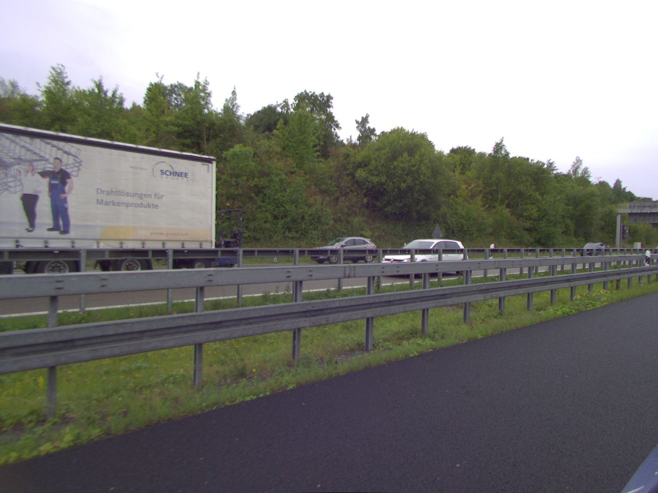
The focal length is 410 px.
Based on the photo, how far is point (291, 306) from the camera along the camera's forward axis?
8594 millimetres

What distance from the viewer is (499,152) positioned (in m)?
60.3

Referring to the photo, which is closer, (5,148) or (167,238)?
(5,148)

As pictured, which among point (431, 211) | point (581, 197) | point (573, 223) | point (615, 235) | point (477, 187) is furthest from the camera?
point (615, 235)

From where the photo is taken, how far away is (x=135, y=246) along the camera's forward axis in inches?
280

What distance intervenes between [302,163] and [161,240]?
27.1m

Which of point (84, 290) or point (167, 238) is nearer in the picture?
point (84, 290)

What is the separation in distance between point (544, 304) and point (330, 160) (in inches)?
1203

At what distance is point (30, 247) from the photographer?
633 centimetres

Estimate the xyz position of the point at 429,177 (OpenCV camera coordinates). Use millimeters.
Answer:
(9585, -6329, 38336)

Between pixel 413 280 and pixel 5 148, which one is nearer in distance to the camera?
pixel 5 148

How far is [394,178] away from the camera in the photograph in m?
38.5

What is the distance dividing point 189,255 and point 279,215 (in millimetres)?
24809

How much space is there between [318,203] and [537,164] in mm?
38949

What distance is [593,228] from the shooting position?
6847 centimetres

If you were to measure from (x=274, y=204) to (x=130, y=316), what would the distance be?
25240mm

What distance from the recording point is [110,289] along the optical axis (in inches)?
152

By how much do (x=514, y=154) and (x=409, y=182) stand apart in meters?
29.7

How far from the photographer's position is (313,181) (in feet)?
118

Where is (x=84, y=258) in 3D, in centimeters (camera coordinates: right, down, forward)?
(-382, 18, 656)

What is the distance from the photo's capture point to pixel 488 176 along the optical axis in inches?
2315

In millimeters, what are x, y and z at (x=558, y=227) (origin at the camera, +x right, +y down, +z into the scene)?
(31139, -2461, 54272)

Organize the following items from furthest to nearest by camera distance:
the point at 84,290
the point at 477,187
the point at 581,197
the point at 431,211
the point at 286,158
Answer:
the point at 581,197 → the point at 477,187 → the point at 431,211 → the point at 286,158 → the point at 84,290
